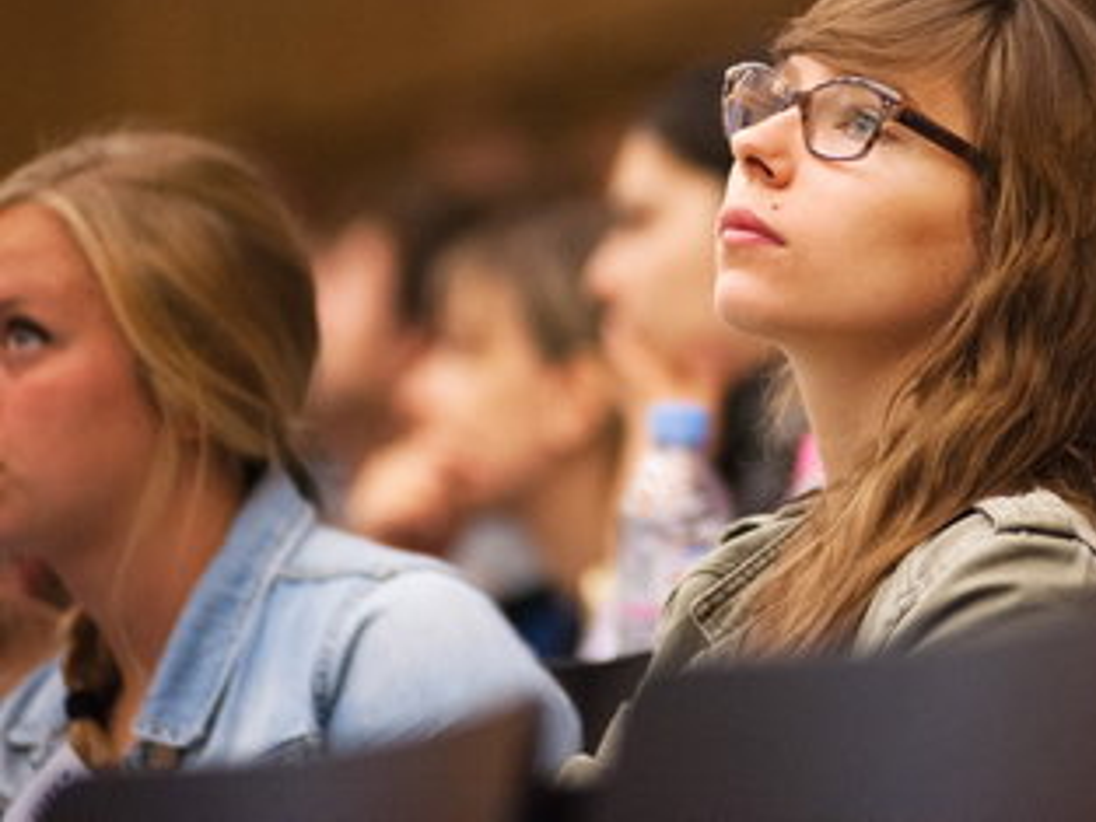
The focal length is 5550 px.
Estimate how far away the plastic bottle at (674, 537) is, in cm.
596.3
